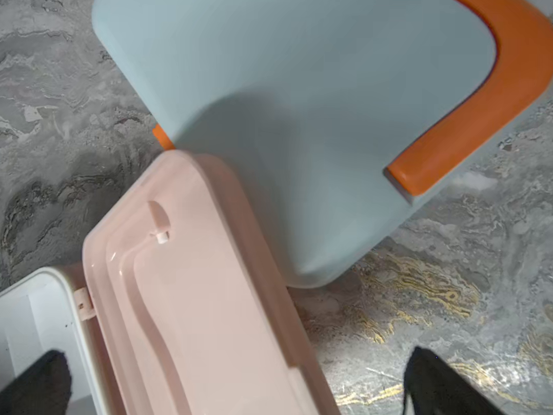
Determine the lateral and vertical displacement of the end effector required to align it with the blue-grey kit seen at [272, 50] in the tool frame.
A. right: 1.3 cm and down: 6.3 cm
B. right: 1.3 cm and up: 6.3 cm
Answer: B. right: 1.3 cm and up: 6.3 cm
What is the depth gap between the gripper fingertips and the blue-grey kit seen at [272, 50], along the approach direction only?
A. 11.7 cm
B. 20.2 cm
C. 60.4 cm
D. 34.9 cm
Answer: A. 11.7 cm
